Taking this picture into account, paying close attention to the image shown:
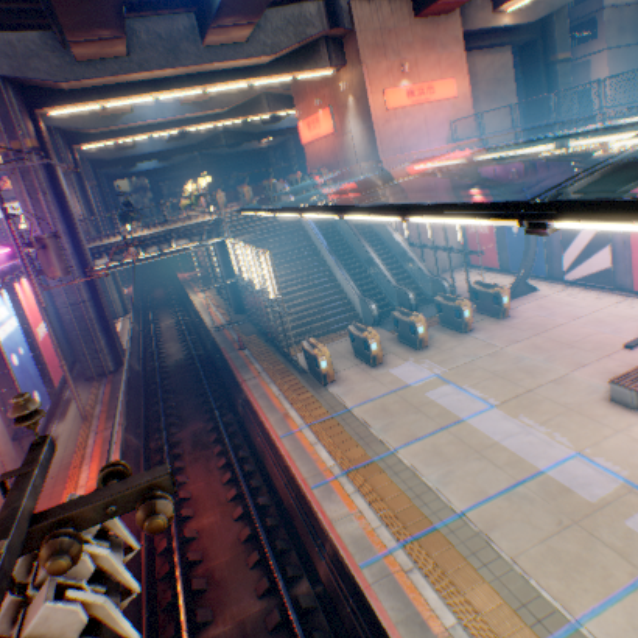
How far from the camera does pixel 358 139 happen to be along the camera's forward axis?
28.3 m

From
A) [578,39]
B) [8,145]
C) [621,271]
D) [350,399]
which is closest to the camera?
[350,399]

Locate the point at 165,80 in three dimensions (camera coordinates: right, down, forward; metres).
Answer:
(-7.29, -11.57, 24.26)

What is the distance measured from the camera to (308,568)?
39.0 feet

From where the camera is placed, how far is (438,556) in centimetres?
939

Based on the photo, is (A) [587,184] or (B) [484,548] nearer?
(A) [587,184]

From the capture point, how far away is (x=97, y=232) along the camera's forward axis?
37029 millimetres

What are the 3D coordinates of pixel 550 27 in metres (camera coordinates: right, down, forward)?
(14.48, -18.23, 29.51)

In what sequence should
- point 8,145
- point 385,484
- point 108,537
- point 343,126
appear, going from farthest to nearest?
point 343,126, point 8,145, point 385,484, point 108,537

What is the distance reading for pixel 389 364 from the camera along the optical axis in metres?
18.3

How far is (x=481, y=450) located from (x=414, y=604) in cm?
453

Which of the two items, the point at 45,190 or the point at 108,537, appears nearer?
the point at 108,537

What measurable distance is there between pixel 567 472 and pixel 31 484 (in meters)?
10.9

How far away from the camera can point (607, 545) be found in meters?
8.58

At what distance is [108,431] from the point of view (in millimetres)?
18723

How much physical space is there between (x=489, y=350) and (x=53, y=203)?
19.9 metres

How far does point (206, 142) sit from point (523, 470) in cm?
5676

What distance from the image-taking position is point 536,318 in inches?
758

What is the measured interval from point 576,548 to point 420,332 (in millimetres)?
10482

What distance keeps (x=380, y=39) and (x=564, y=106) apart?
14.0 metres

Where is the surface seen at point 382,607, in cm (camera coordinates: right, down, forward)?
(112, 496, 869)

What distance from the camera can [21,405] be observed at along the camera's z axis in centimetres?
264

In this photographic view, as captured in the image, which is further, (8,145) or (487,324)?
(8,145)
